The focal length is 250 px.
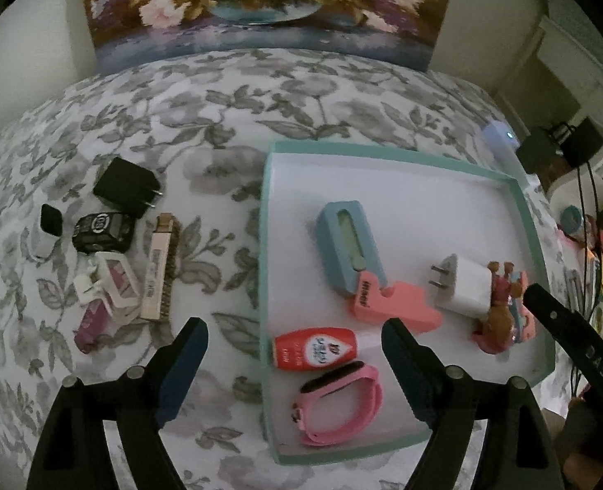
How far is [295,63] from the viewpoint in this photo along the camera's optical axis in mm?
289

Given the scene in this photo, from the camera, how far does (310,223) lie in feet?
0.638

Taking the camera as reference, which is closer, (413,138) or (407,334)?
(407,334)

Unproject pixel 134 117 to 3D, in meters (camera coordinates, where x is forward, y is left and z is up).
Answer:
(0.231, 0.202, 0.159)

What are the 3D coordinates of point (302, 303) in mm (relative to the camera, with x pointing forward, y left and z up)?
(172, -1, -41)

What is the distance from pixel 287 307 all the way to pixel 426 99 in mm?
339

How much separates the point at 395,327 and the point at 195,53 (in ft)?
1.469

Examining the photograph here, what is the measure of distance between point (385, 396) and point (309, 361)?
0.229 feet

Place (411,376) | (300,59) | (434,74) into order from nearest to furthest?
(411,376) < (300,59) < (434,74)

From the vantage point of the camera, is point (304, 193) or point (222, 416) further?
point (304, 193)

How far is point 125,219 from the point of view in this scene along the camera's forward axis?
6.61 inches

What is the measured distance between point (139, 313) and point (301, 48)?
40.9 cm

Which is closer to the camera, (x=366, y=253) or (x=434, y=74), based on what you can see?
(x=366, y=253)

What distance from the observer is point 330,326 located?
0.168 meters

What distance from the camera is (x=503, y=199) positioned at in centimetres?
23.3

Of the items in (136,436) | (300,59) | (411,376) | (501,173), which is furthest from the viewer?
(300,59)

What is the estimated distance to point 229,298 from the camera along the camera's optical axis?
0.171 m

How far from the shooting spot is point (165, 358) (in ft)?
0.249

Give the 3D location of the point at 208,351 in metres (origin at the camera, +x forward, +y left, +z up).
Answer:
(0.156, 0.064, -0.074)

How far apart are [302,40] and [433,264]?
1.193 feet

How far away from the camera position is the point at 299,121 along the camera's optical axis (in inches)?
9.42

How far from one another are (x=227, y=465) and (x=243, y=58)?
462 mm

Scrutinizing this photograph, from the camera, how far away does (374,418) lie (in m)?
0.146
